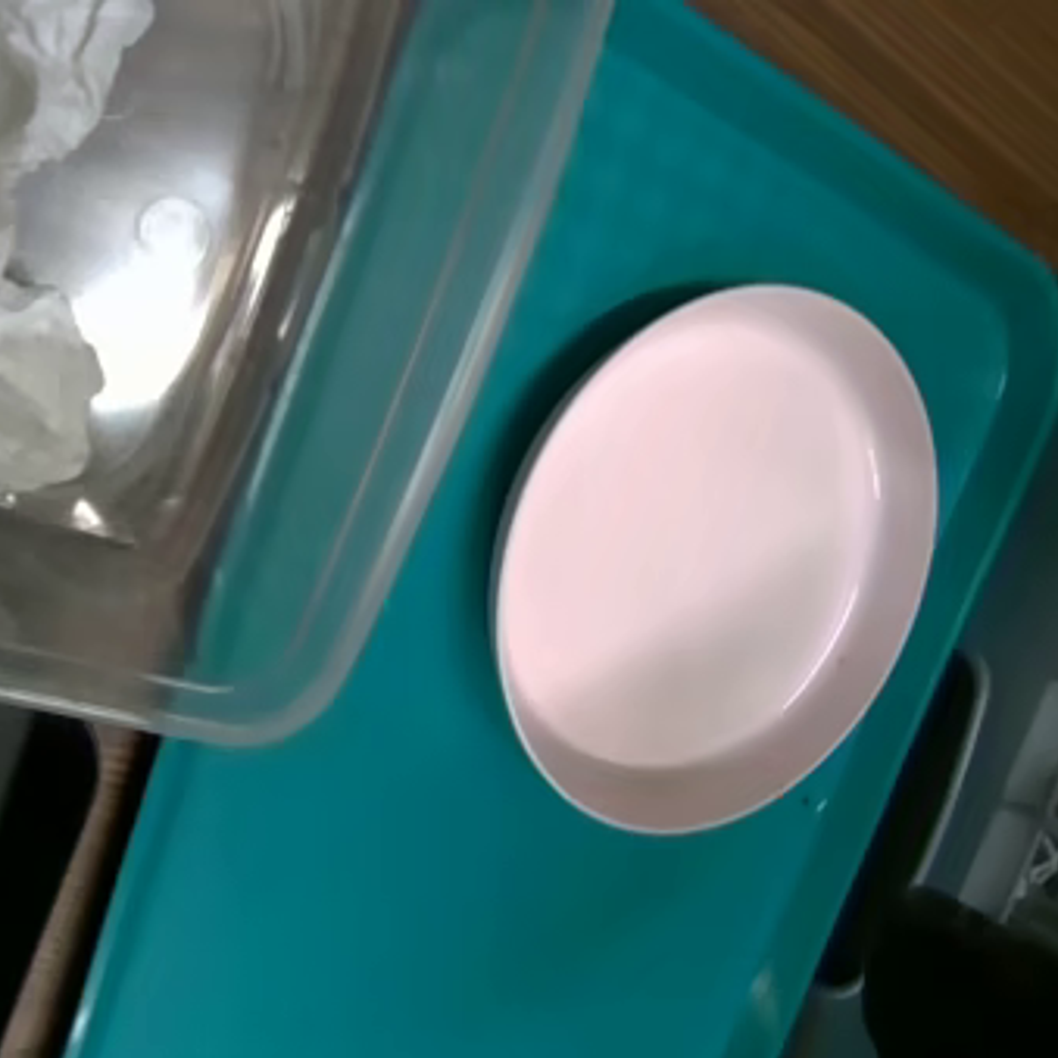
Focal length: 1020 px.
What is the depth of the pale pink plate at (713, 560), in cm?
33.6
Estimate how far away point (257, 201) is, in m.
0.26
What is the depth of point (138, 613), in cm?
27.0
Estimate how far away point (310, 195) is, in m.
0.26
